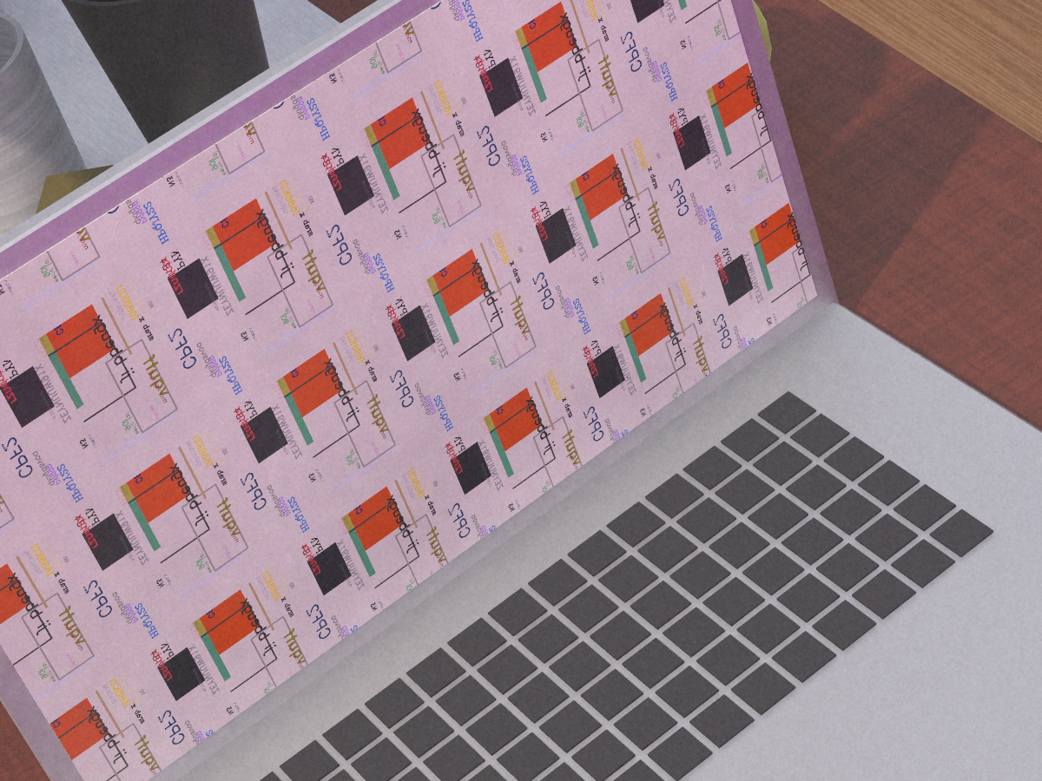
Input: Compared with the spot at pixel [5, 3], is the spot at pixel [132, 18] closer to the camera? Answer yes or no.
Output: Yes.
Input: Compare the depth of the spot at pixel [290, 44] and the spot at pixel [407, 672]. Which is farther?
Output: spot at pixel [290, 44]
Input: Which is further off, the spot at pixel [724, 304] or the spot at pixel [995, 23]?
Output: spot at pixel [995, 23]
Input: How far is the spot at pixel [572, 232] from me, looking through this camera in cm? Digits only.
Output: 88.3
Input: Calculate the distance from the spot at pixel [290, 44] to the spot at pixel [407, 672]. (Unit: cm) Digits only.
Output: 43.3
